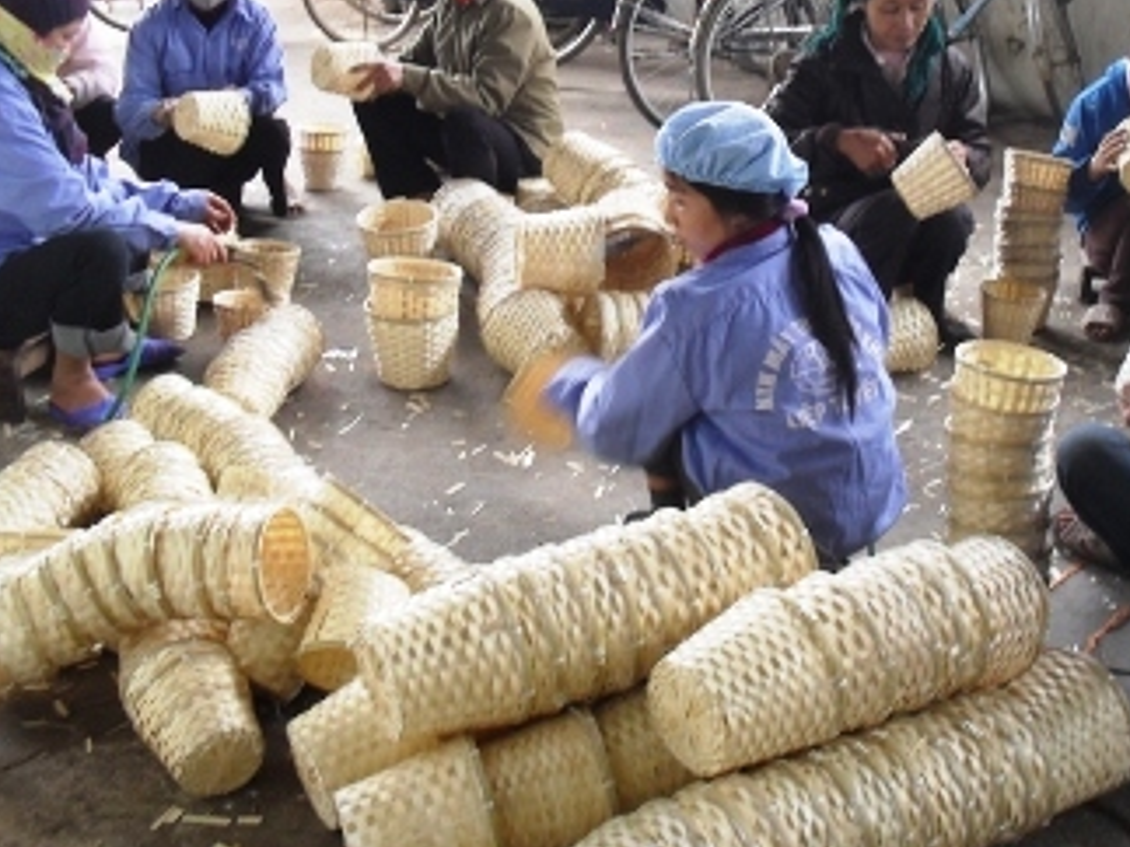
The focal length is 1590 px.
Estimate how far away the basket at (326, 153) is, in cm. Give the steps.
Endpoints: (323, 122), (323, 192)
Actual span ~ 21.8 cm
Span in the image = 192 - 122 = 70 px
Distance from the camera = focal length * actual span / span in the image = 1590 * 21.8 / 70 = 495.2 cm
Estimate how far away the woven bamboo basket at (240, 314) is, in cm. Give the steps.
Endpoints: (218, 333), (268, 303)
Actual span ~ 13.3 cm
Span in the image = sqrt((268 - 218)**2 + (333 - 303)**2) = 58 px
Distance from the camera = focal length * actual span / span in the image = 1590 * 13.3 / 58 = 364.6 cm
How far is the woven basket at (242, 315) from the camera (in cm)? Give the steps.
Endpoints: (218, 333), (268, 303)
Actual span ~ 13.3 cm
Span in the image = sqrt((268 - 218)**2 + (333 - 303)**2) = 58 px
Distance from the camera = focal length * actual span / span in the image = 1590 * 13.3 / 58 = 364.6 cm
